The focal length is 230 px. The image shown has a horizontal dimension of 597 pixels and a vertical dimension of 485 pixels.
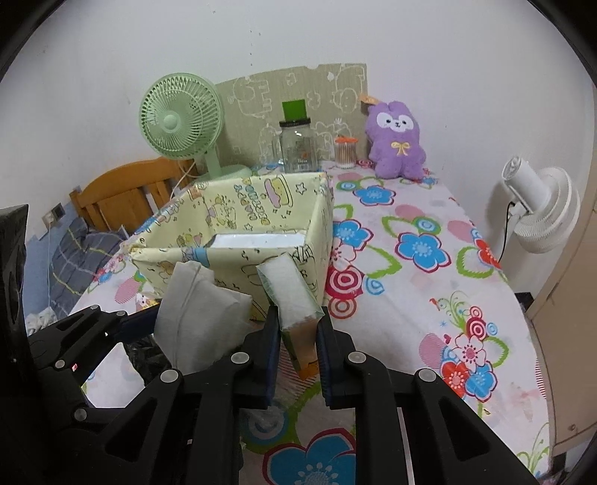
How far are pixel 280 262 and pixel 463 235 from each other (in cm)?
31.1

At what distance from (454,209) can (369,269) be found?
0.243 meters

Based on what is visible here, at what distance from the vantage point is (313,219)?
184 mm

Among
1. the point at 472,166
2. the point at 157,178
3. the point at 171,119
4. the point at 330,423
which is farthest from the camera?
the point at 157,178

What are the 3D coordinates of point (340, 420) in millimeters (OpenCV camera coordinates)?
(34, 129, 144)

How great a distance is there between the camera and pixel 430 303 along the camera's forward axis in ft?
0.698

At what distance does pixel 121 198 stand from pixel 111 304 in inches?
29.97

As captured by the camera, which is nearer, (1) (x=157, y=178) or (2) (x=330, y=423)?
(2) (x=330, y=423)

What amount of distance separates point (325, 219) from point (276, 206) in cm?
9.7

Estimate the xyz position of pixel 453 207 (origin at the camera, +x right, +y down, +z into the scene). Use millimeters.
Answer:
(293, -90, 351)

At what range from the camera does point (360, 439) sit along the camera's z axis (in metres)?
0.047

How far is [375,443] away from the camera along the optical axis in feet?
0.131

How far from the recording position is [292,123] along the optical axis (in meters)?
0.434

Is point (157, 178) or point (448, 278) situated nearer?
point (448, 278)

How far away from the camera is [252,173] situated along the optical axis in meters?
0.599

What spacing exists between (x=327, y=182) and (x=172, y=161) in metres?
0.628

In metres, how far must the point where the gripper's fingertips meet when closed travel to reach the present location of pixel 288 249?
0.049

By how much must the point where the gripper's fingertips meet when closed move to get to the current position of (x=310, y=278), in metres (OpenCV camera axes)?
(0.009, -0.020, 0.035)

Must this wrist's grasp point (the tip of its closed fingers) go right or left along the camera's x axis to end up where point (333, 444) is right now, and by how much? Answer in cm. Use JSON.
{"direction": "right", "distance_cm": 2.7}

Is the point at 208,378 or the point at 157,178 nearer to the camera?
the point at 208,378

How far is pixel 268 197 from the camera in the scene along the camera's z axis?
291 millimetres

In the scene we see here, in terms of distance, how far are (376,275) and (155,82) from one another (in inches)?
22.17

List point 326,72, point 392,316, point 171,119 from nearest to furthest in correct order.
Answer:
point 392,316 < point 171,119 < point 326,72

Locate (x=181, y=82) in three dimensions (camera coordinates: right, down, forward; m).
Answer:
(-0.235, -0.353, 0.324)

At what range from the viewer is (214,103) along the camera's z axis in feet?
1.227

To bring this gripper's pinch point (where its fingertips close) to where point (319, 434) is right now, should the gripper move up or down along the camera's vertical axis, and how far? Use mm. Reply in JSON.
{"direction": "down", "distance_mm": 101}

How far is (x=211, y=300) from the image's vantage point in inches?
4.08
